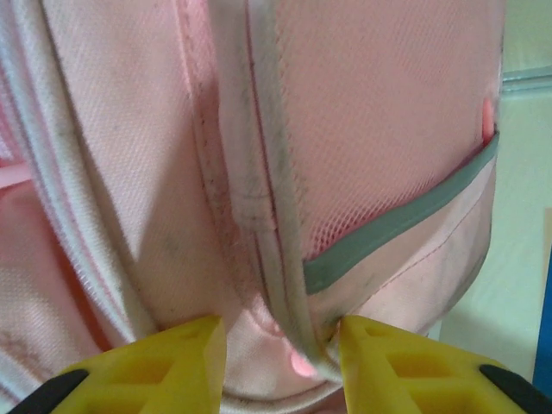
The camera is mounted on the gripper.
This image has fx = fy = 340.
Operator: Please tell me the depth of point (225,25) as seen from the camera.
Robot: around 2.4 in
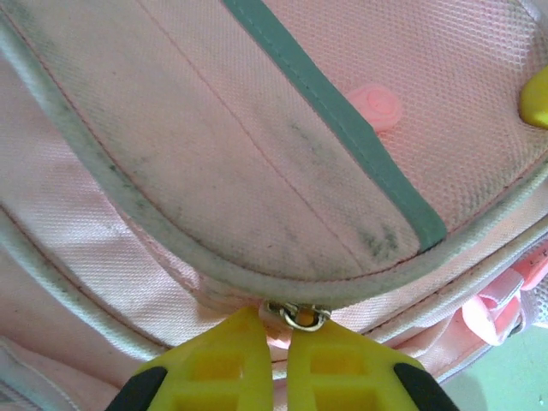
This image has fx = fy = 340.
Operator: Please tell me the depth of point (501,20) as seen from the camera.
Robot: around 4.4 in
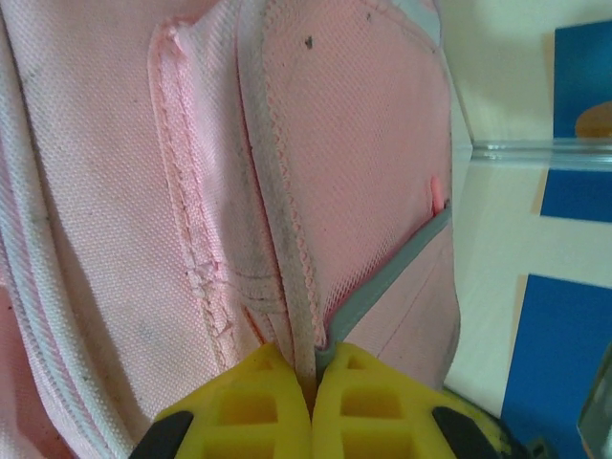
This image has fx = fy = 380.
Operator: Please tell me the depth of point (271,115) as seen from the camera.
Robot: around 2.9 in
